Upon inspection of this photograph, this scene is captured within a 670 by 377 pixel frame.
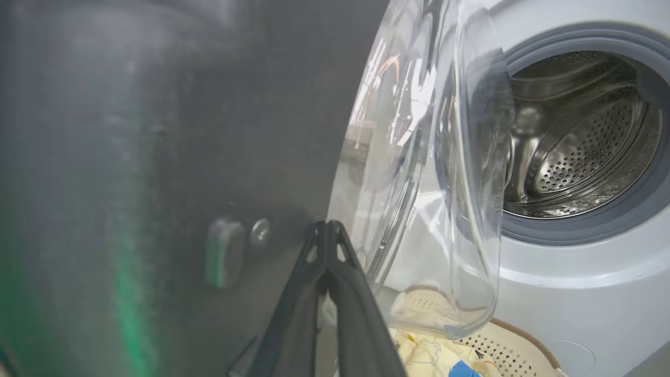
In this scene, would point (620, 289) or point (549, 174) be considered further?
point (549, 174)

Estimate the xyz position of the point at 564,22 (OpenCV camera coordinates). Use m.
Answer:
(0.287, -0.202, 0.304)

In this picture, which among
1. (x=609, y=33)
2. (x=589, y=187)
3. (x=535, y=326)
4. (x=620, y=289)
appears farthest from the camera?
(x=589, y=187)

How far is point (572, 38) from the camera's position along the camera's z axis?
308mm

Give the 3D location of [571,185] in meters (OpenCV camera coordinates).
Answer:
(0.579, 0.003, 0.610)

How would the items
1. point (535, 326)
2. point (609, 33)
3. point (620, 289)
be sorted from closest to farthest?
point (609, 33) → point (620, 289) → point (535, 326)

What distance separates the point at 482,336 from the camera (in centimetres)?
48.3

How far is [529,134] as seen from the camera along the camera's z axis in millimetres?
621

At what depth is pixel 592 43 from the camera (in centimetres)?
30.0

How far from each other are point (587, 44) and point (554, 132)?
35.6 centimetres

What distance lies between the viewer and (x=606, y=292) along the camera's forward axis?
0.39 meters

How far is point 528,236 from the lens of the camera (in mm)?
435

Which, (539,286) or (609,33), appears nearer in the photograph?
(609,33)

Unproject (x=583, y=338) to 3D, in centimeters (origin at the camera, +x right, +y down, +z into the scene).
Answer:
(44.8, 27.6, 43.7)

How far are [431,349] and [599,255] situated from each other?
310 mm

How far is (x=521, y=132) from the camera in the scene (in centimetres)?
62.7

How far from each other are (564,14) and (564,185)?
47.5 centimetres

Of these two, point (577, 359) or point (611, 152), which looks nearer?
point (577, 359)

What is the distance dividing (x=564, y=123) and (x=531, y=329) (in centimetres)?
45.4

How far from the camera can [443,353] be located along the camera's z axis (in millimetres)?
423

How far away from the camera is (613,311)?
397mm

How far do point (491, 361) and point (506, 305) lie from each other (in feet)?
0.35

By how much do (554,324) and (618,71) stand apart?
51.0 centimetres
